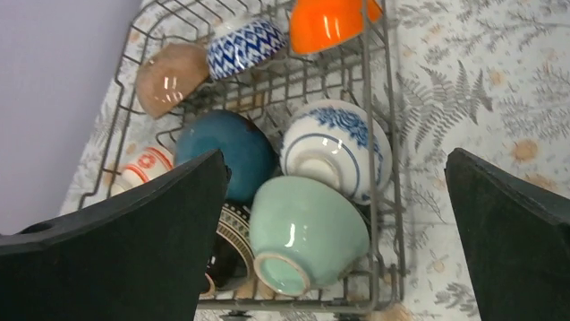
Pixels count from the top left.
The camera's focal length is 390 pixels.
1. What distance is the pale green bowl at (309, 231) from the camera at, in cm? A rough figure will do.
32 cm
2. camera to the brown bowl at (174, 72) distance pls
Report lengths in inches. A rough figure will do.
20 in
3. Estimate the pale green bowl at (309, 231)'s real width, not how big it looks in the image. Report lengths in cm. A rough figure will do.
10 cm
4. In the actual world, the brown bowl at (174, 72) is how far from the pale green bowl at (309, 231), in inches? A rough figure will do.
12 in
